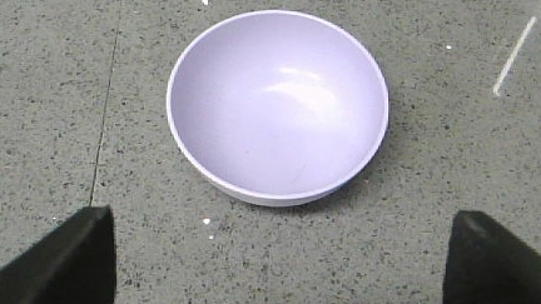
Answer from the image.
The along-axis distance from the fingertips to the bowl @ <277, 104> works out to 28.7cm.
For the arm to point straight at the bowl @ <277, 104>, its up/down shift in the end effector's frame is 8.2cm down.
